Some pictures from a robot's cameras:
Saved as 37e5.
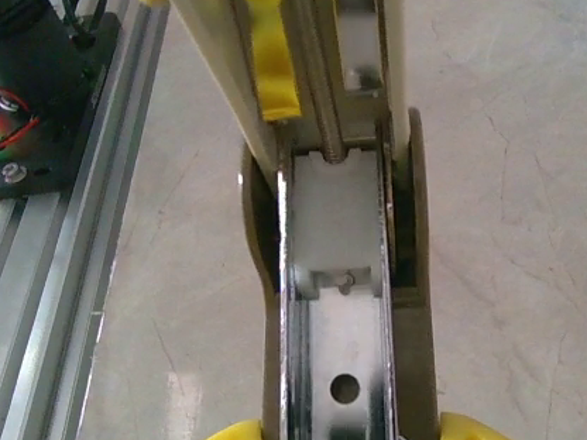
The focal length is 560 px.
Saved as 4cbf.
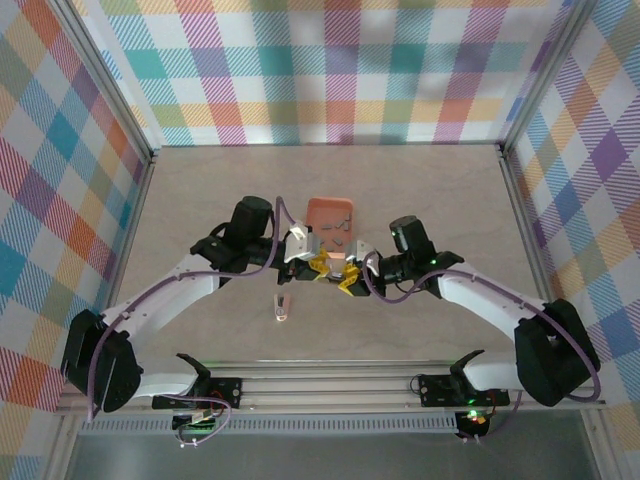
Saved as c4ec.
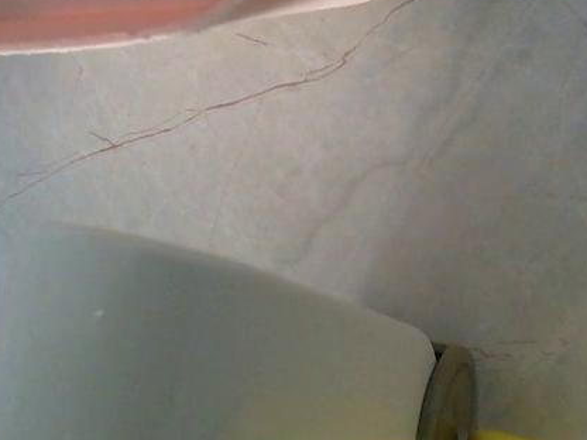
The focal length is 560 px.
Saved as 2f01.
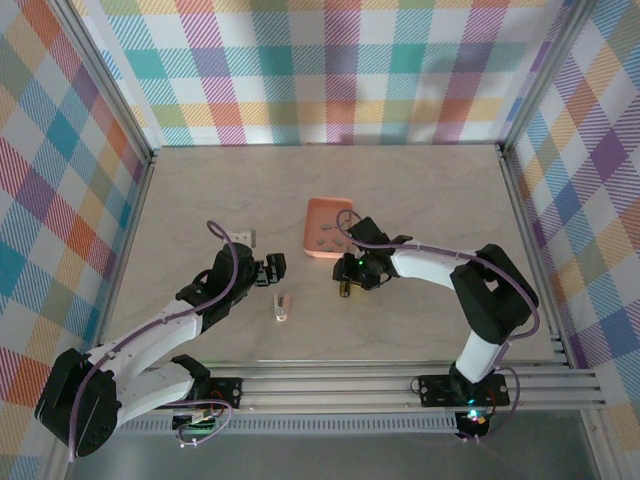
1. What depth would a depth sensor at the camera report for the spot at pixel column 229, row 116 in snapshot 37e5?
15.3 inches
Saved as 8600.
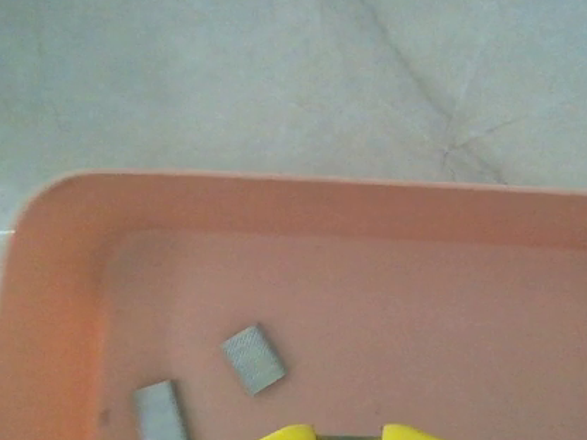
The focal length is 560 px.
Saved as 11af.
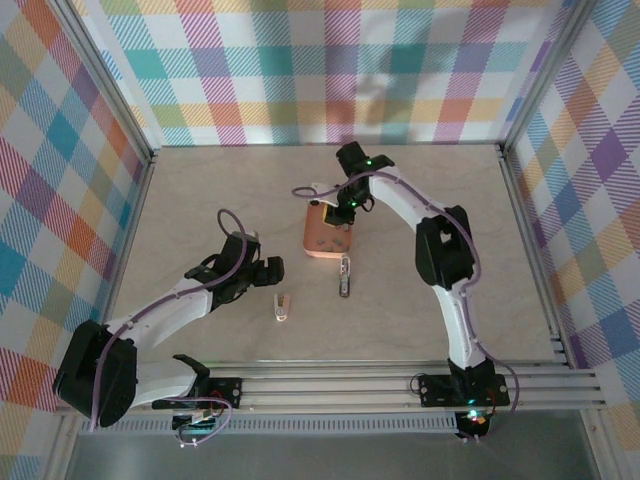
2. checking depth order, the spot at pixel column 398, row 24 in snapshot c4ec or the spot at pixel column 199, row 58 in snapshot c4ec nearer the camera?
the spot at pixel column 398, row 24 in snapshot c4ec
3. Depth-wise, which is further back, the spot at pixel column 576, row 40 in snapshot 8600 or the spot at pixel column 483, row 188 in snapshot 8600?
the spot at pixel column 576, row 40 in snapshot 8600
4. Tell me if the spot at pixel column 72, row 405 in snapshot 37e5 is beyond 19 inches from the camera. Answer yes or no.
no
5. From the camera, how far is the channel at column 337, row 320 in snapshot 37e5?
3.2 inches
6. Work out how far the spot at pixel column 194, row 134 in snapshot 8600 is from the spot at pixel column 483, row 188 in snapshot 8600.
3.7 inches
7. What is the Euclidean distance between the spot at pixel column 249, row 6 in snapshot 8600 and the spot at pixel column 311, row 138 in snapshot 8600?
1.9 inches
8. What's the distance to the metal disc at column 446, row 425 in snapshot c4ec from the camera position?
3.1 inches
